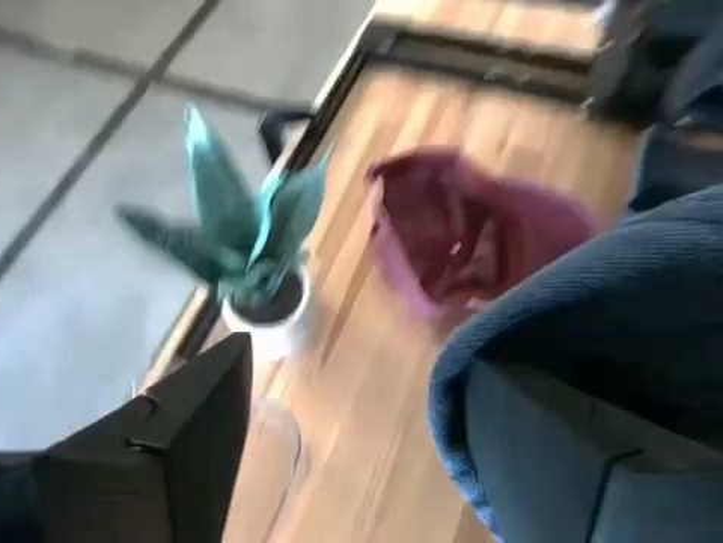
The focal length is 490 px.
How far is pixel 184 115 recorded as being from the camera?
192.6 cm

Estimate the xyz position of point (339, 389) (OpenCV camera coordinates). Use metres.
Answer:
(-0.024, 0.127, 0.521)

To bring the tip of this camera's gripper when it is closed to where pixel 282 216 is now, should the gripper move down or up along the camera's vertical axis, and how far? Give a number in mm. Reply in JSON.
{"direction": "up", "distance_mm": 69}

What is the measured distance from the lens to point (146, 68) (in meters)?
2.08

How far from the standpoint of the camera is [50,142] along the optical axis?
6.319 feet

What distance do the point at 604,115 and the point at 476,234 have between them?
10.00 inches

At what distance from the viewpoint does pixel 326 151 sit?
67.8 cm

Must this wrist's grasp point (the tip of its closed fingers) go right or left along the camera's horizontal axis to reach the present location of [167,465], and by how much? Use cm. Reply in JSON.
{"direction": "left", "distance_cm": 2.3}

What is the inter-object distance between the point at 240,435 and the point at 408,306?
47.4 centimetres

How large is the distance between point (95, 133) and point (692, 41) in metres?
2.03

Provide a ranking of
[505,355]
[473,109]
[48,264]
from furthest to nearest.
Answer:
[48,264], [473,109], [505,355]

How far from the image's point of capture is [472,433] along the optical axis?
0.10 meters

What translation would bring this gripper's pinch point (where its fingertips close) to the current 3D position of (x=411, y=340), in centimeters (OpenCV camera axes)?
(5.4, 5.5, 43.2)

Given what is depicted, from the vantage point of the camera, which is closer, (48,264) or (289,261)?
(289,261)

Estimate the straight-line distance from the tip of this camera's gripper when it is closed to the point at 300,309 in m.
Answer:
0.37

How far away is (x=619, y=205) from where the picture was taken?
1.964 feet

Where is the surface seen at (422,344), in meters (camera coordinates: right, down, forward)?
(0.065, 0.080, 0.538)

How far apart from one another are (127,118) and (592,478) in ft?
7.34

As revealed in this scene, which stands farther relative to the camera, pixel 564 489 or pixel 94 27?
pixel 94 27

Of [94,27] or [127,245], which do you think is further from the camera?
[94,27]

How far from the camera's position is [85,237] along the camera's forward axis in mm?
1683

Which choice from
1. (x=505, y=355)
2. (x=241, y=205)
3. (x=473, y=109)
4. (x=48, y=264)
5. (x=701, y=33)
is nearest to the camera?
(x=505, y=355)

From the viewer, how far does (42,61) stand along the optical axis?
85.60 inches

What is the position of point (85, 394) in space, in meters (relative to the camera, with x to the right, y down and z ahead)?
(-0.851, 0.379, 1.422)

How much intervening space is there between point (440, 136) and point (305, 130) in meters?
0.19

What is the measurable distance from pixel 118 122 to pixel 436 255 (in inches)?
72.81

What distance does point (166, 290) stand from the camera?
1.56m
